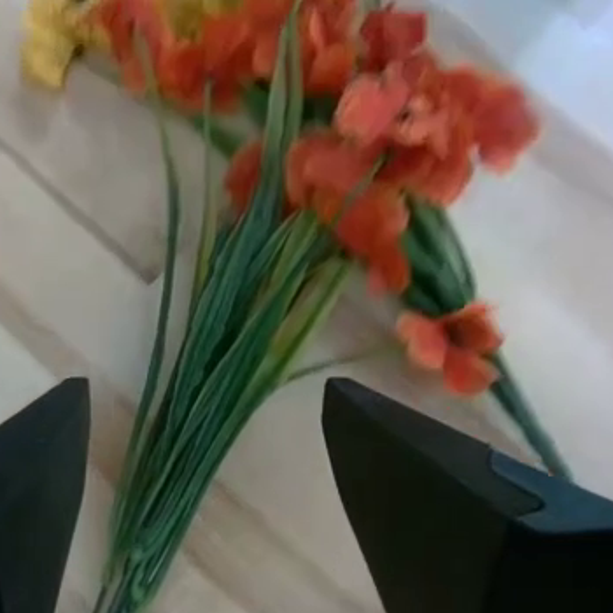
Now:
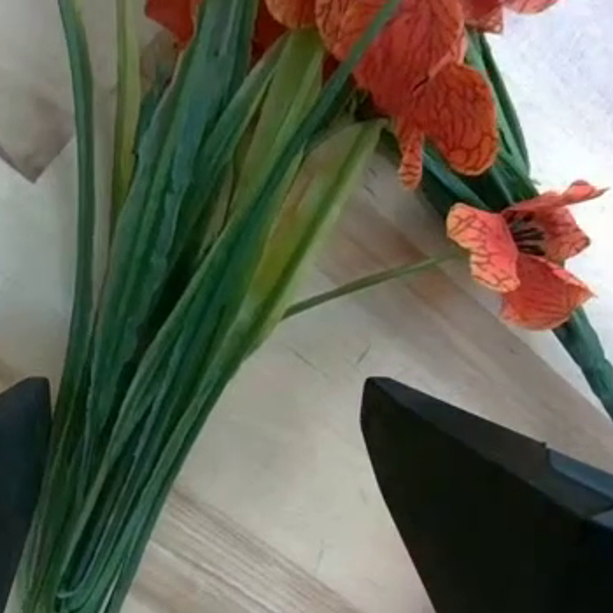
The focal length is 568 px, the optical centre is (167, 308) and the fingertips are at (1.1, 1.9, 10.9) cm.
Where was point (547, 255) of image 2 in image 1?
[472, 346]
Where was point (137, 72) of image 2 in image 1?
[214, 221]
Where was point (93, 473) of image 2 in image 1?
[165, 460]
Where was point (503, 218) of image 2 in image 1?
[439, 322]
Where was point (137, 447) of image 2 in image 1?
[194, 444]
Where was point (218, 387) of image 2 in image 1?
[249, 410]
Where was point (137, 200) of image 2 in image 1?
[210, 292]
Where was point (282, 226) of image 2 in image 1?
[294, 313]
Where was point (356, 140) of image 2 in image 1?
[340, 268]
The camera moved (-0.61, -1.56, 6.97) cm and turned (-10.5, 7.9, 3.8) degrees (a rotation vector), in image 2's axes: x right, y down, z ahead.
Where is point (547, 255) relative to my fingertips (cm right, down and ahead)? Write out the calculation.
Same point in image 1: (472, 346)
Lens distortion: small
With the camera's turn undone = (472, 346) rotated by (10.5, -7.9, -3.8) degrees = (378, 226)
Disparity in x = 378 - 547 = -169 px
Pixels from centre = 378 - 167 = 211 px
Depth = (focal length × move right - pixels from centre × move ahead) / disparity = (568 × (-0.61) - 211 × 6.97) / (-169) = (-346.48 - 1470.67) / (-169) = -1817.15 / (-169) = 10.8 cm
Right of the camera = (x - centre x) × depth / focal length = (547 - 167) × 10.8 / 568 = 7.2 cm
Down from the camera = (y - centre y) × depth / focal length = (255 - 308) × 10.8 / 568 = -1.0 cm
From the fingertips = (right, down, depth) - fingertips = (7.2, -1.0, 10.8) - (1.1, 1.9, 10.9) = (6.1, -2.9, -0.1) cm
Would closing now pinch that exact spot? no
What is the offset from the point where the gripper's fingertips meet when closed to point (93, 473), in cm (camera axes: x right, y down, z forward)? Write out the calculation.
Same point in image 1: (165, 460)
Lens distortion: small
With the camera's turn undone = (165, 460) rotated by (10.5, -7.9, -3.8) degrees = (94, 356)
Disparity in y = 356 - 473 = -117 px
Pixels from centre = 356 - 308 = 48 px
Depth = (focal length × move down - pixels from centre × move ahead) / disparity = (568 × (-1.56) - 48 × 6.97) / (-117) = (-886.08 - 334.56) / (-117) = -1220.64 / (-117) = 10.4 cm
Right of the camera = (x - centre x) × depth / focal length = (93 - 167) × 10.4 / 568 = -1.4 cm
Down from the camera = (y - centre y) × depth / focal length = (473 - 308) × 10.4 / 568 = 3.0 cm
From the fingertips = (right, down, depth) - fingertips = (-1.4, 3.0, 10.4) - (1.1, 1.9, 10.9) = (-2.5, 1.1, -0.5) cm
Would closing now pinch that exact spot? maybe
